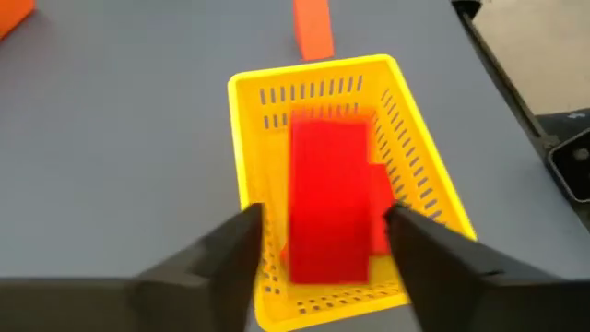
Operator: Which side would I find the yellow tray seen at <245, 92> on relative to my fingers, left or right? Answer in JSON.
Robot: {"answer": "left"}
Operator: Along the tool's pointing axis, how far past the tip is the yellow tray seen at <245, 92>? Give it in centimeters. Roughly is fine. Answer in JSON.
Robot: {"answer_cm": 11}
